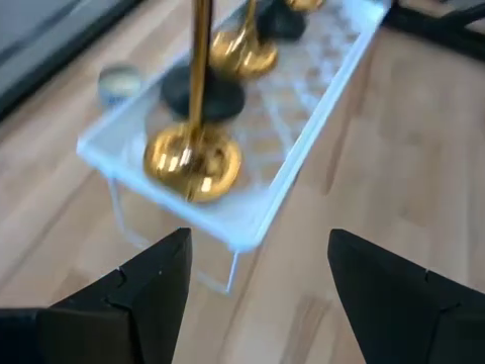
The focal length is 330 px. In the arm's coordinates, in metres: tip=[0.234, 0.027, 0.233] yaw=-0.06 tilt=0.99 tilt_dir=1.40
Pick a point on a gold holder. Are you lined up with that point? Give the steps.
Gold holder: at (192, 153)
Going straight down, the gripper lands at: (201, 357)
Gap right in the image ≈ -0.027 m
Gap up in the image ≈ 0.097 m
Image right, in the arm's axes = (cos(yaw), sin(yaw)) = (cos(-0.06), sin(-0.06)) = (0.998, -0.060)
Image up, in the arm's axes = (-sin(yaw), cos(yaw)) = (0.060, 0.998)
Move = gap right × image right + gap up × image up = -0.027 × (0.998, -0.060) + 0.097 × (0.060, 0.998) = (-0.021, 0.098) m
New position = tip + move = (0.234, 0.027) + (-0.021, 0.098) = (0.213, 0.125) m
Length of the move = √((-0.021)² + 0.098²) = 0.100 m
Lined up (within 0.02 m)? 0.100 ≥ 0.02, so no
